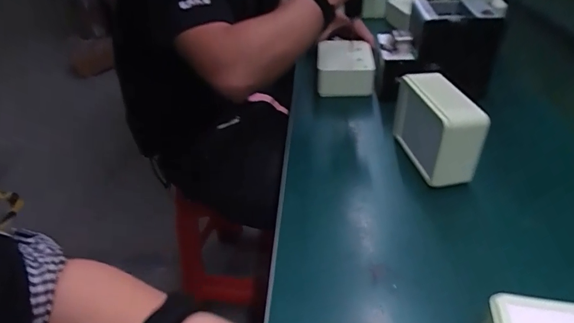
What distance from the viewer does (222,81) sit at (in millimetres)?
635

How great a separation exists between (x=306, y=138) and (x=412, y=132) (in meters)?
0.177

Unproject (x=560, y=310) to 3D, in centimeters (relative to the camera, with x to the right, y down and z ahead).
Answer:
(21.9, 12.0, 30.8)

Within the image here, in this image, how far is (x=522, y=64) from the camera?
1175 millimetres

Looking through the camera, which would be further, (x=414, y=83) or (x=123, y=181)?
(x=123, y=181)

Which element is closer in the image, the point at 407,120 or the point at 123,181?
the point at 407,120

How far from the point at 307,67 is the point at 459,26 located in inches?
10.56

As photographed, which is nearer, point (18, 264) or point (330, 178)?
point (18, 264)

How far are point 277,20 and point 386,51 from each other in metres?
0.243

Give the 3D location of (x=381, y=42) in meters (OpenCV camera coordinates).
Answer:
(0.184, -0.231, 0.747)

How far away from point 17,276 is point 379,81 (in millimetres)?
648

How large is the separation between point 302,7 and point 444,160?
0.337 m

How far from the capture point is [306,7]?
0.633 m

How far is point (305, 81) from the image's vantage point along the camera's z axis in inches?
29.82

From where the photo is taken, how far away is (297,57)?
0.674 m

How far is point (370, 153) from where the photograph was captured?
66.9cm

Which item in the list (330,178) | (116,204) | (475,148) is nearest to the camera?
(475,148)

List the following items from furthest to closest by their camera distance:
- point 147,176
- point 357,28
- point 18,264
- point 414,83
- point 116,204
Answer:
point 116,204, point 147,176, point 357,28, point 414,83, point 18,264

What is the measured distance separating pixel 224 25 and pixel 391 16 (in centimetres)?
68.9

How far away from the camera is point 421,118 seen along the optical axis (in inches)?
21.90

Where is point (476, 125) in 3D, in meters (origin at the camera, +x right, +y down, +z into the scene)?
(0.226, -0.043, 0.457)

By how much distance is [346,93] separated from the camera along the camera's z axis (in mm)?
734

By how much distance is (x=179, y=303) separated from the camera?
23.5cm
